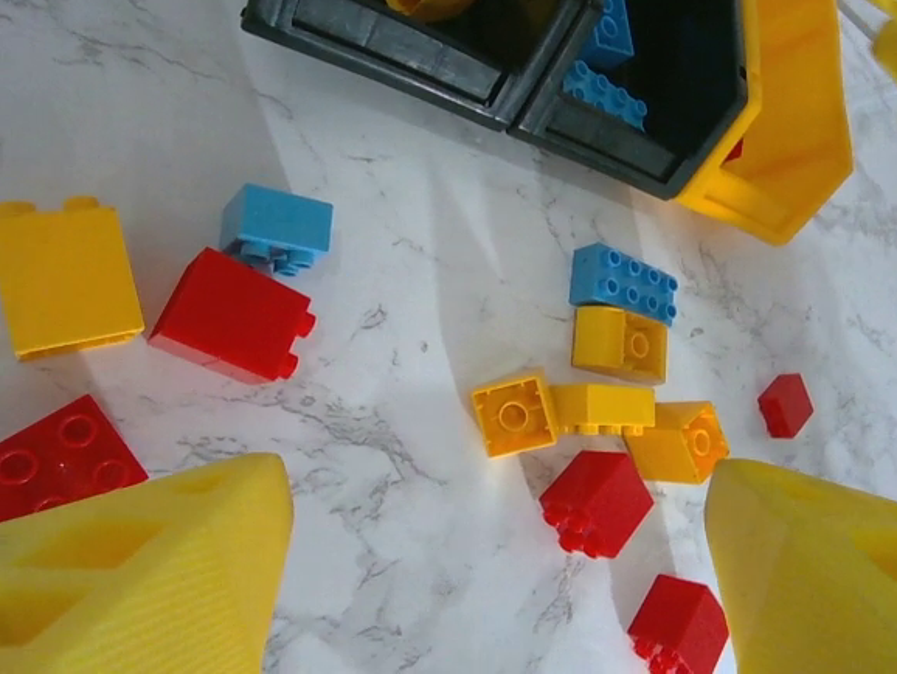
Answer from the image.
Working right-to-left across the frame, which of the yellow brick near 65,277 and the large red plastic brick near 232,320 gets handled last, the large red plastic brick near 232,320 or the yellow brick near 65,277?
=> the yellow brick
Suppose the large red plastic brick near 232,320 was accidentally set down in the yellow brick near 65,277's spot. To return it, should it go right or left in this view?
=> right
